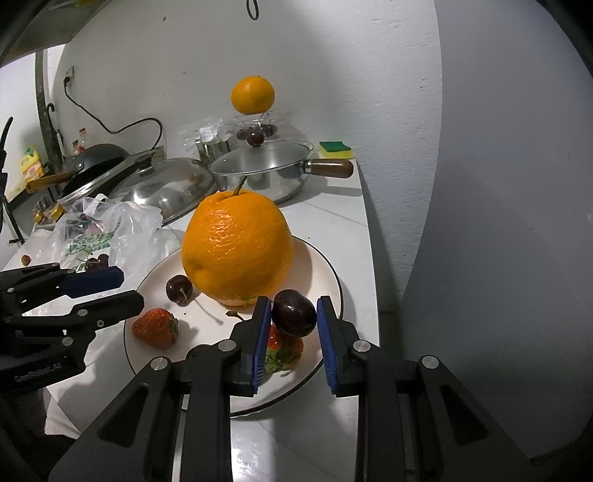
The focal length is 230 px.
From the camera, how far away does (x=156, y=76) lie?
0.493m

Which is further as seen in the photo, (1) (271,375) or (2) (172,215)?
(2) (172,215)

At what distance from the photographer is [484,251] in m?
0.221

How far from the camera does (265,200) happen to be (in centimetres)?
17.0

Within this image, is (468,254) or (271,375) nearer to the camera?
(271,375)

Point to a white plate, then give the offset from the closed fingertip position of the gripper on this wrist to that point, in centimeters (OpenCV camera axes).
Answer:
[326,266], offset (2.7, -1.7, 5.8)

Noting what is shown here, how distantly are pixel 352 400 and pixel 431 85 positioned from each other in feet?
2.184

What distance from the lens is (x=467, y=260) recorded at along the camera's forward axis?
0.265 m

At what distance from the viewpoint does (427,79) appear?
1.308 feet

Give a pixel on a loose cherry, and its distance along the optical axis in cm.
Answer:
(178, 289), 18.8 cm

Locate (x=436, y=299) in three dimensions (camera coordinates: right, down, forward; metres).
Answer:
(0.274, 0.108, 0.366)

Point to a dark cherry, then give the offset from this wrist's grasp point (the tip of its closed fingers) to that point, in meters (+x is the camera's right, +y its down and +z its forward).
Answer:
(295, 312), offset (0.000, 0.001, -0.011)

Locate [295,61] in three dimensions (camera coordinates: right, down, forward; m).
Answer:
(0.007, -0.461, 0.447)

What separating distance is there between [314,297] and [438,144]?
0.587m

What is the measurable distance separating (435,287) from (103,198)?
25.57 inches

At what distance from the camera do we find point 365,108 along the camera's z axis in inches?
19.49

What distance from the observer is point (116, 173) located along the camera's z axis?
0.444m

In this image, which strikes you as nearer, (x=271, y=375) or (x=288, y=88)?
(x=271, y=375)

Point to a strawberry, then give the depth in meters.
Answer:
(156,329), 0.144 meters

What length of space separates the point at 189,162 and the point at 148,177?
96mm

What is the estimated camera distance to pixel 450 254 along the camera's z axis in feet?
1.056

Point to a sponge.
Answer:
[335, 149]
